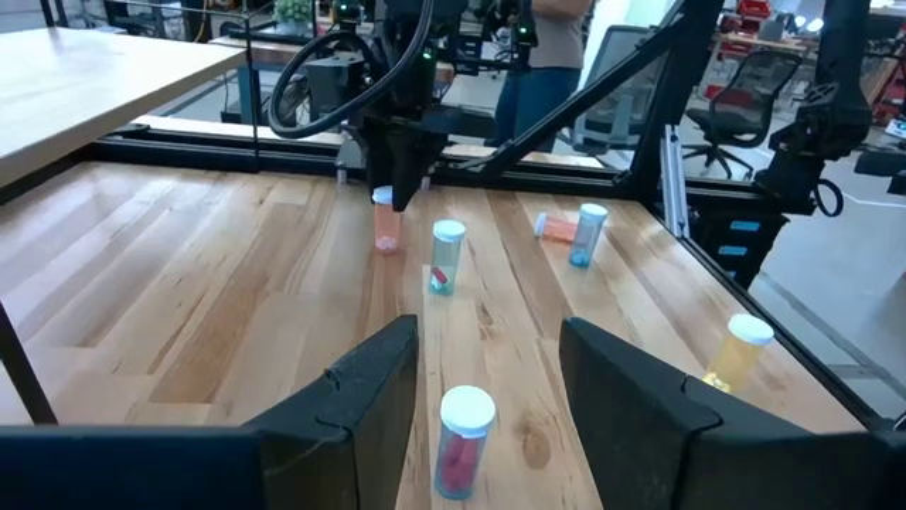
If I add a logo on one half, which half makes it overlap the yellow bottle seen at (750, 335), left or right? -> right
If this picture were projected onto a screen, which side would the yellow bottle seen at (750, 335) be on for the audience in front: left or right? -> right
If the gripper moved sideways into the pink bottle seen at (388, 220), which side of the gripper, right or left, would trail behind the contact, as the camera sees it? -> right
